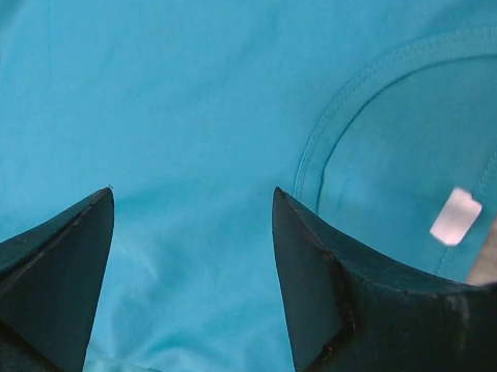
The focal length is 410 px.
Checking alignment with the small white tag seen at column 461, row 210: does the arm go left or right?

right

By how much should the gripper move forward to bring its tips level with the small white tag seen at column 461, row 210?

3 cm

